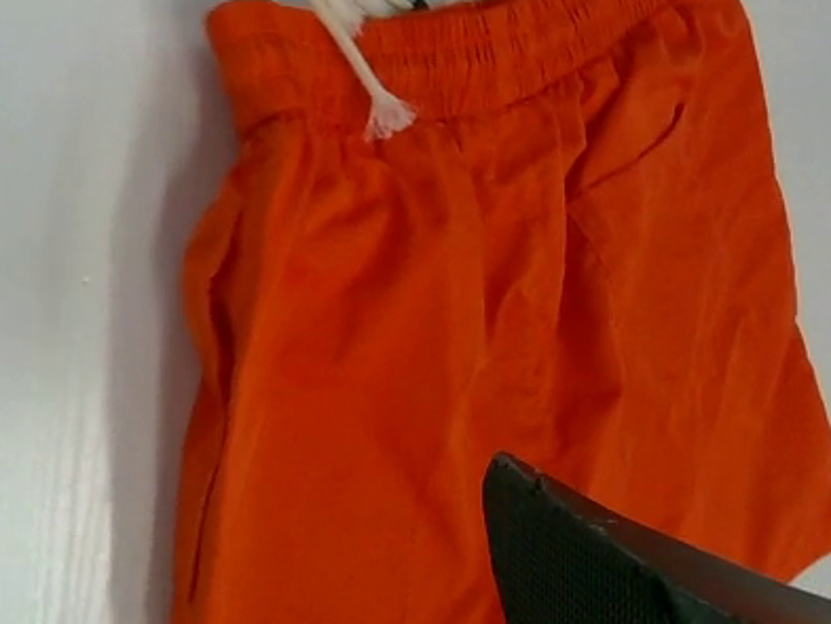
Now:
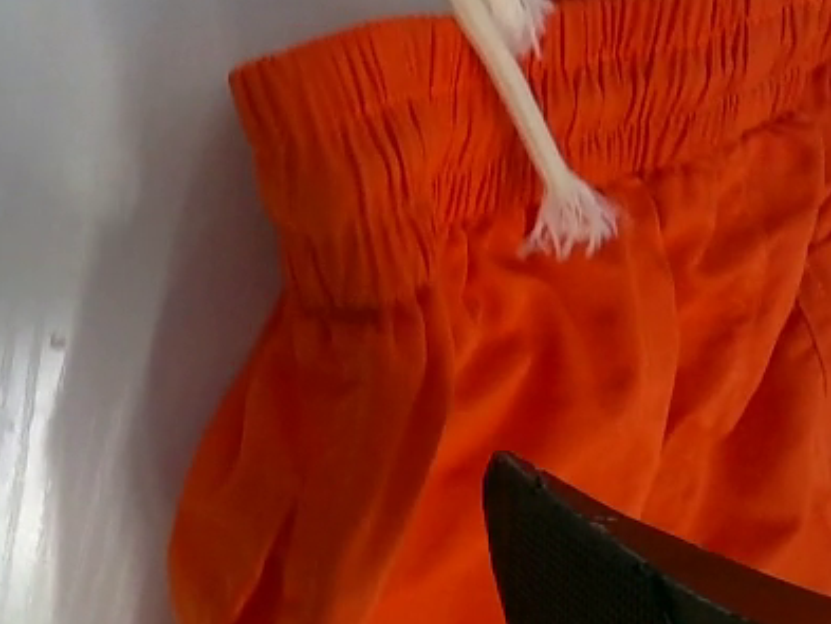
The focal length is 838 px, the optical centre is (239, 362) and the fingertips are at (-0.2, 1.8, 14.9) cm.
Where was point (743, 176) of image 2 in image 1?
[512, 131]
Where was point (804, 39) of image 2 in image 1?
[528, 52]
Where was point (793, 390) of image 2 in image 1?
[592, 289]
